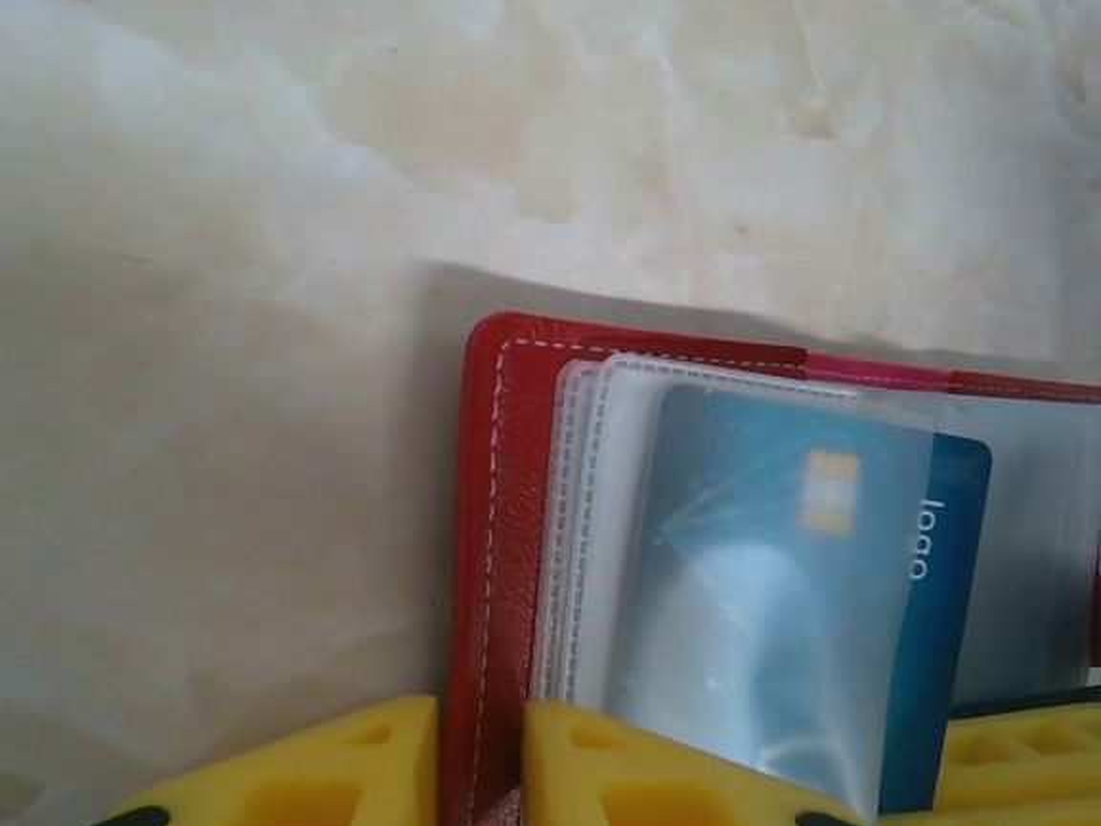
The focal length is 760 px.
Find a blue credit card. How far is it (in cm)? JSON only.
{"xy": [954, 505], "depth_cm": 11.3}
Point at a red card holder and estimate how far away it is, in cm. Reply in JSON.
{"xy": [517, 356], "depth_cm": 9.0}
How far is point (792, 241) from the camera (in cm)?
12.1
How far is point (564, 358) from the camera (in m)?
0.092
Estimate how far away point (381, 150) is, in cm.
8.7
